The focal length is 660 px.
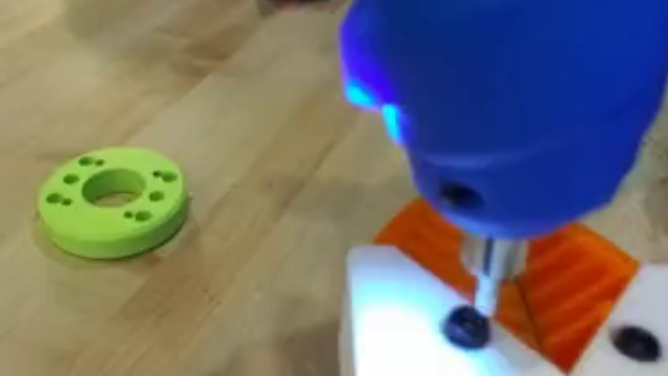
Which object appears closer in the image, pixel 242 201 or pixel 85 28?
pixel 242 201

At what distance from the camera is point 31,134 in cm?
47.4

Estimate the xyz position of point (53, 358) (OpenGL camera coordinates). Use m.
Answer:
(-0.141, -0.085, -0.328)

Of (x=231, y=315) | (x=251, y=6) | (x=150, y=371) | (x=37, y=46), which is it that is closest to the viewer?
(x=150, y=371)

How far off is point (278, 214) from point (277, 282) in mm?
60

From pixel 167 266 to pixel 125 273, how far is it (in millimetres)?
23

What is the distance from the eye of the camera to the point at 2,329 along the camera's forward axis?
340 millimetres

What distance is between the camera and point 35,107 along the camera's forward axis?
1.644 feet

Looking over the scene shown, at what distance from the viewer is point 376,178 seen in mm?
463

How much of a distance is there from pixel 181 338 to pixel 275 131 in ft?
0.660

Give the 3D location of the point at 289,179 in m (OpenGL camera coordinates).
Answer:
(-0.031, 0.006, -0.454)

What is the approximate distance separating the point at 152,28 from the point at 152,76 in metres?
0.092

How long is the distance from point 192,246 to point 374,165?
0.485ft

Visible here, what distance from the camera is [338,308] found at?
0.367 meters

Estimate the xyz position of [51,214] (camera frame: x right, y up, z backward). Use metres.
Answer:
(-0.166, -0.015, -0.383)

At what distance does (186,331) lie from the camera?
34.8 centimetres

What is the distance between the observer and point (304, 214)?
1.404 feet

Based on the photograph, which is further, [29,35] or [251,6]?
[251,6]

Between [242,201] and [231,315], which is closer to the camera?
[231,315]

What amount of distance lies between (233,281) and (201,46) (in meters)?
0.291

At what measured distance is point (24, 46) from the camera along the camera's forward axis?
57.3 cm

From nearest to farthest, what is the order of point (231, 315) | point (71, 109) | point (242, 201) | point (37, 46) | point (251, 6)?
point (231, 315) → point (242, 201) → point (71, 109) → point (37, 46) → point (251, 6)

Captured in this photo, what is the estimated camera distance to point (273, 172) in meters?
0.460
